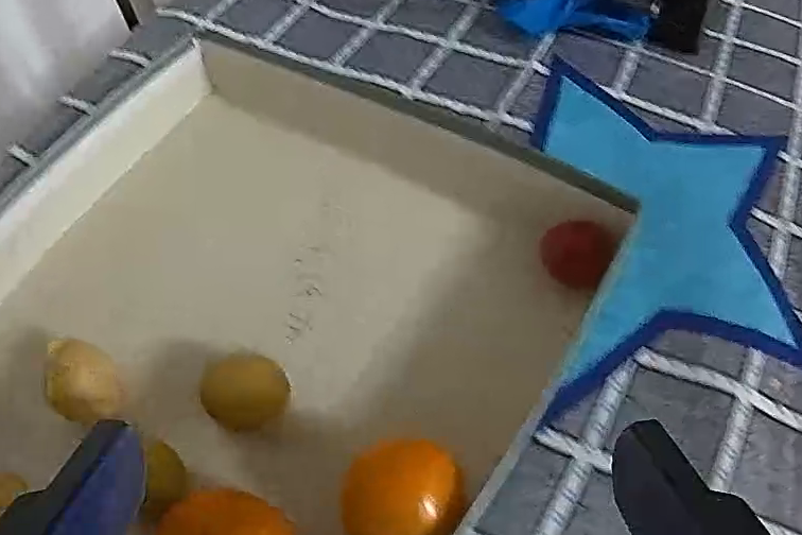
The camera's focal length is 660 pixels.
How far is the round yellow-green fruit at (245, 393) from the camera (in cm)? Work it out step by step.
Actual size ≈ 2.4 cm
Endpoints: (227, 356), (262, 426)
Apparent size = sqrt((262 - 227)^2 + (426 - 356)^2) = 78 px
Distance = focal length * actual size / apparent size = 660 * 2.4 / 78 = 20.3 cm
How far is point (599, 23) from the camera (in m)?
0.292
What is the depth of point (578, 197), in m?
0.210
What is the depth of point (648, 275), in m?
0.219
